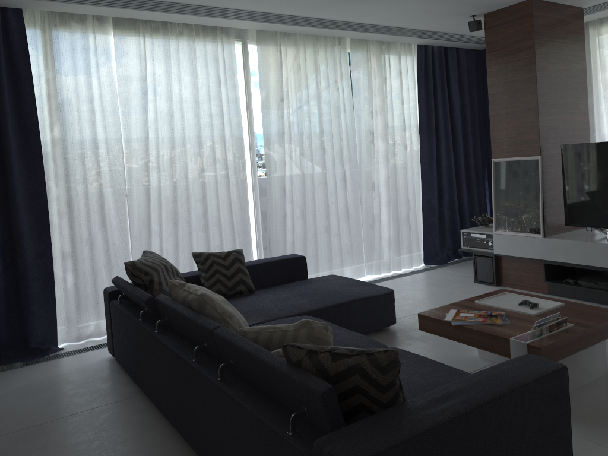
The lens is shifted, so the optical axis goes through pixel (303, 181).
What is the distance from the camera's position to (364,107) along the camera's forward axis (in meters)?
5.66

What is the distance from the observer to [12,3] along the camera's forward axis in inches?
146

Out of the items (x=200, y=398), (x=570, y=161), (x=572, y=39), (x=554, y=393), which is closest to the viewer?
(x=554, y=393)

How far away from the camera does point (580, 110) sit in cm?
485

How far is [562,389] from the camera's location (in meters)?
1.86

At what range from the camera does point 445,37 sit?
18.7 ft

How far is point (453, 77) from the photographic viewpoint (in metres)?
6.33

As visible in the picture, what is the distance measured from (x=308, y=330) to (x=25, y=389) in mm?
2212

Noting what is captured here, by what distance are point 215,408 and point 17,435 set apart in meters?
1.32

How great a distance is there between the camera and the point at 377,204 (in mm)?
5715

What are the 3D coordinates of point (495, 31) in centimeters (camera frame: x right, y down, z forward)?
(175, -137, 479)

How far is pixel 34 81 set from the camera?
3.98m

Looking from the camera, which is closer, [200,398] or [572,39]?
[200,398]

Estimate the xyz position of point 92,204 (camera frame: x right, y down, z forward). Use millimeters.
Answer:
(-1692, 187, 4203)

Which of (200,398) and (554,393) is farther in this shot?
(200,398)

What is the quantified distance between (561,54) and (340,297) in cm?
300

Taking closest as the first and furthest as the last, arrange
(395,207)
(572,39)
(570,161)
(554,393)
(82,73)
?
1. (554,393)
2. (82,73)
3. (570,161)
4. (572,39)
5. (395,207)

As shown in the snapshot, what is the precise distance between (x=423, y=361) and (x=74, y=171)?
3.04 metres

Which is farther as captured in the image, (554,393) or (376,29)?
(376,29)

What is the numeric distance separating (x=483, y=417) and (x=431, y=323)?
56.7 inches

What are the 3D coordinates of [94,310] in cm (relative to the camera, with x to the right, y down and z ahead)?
(-166, 103, 417)

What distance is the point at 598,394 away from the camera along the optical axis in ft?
8.79

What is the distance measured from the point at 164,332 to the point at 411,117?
4117mm
